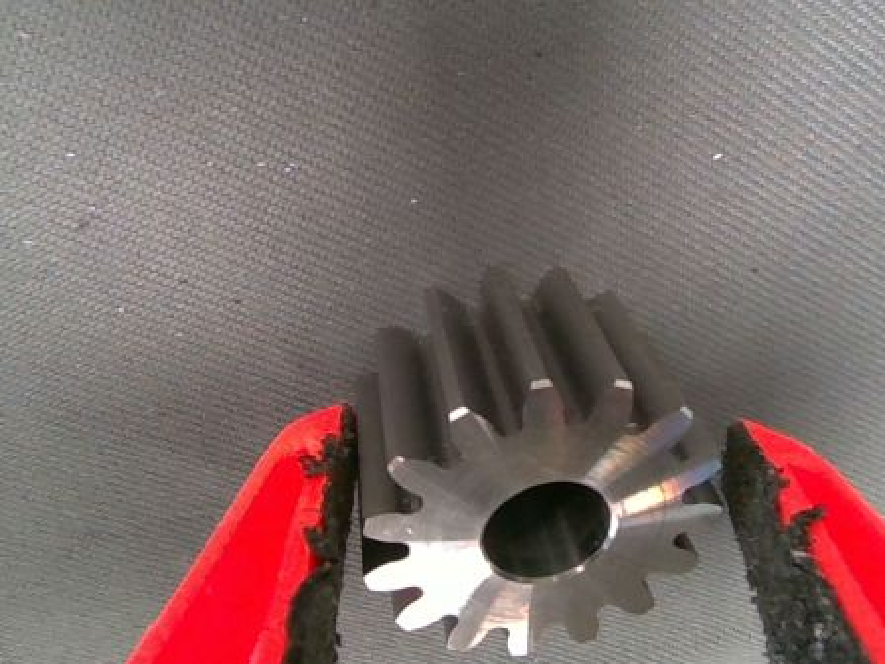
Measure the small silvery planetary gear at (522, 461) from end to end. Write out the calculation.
Physical span ≈ 3.9 cm
Edge pixels: (360, 468), (714, 453)
Span in pixels = √((714 − 360)² + (468 − 453)²) = 354 px
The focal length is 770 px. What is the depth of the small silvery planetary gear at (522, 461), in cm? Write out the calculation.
Distance from the camera = focal length × physical span ÷ span in pixels = 770 × 3.9 ÷ 354 = 8.5 cm
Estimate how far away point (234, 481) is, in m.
0.10
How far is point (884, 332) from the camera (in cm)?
11.3
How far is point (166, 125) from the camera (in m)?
0.08
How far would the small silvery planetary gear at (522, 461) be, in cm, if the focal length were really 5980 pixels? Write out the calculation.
Distance from the camera = focal length × physical span ÷ span in pixels = 5980 × 3.9 ÷ 354 = 65.9 cm
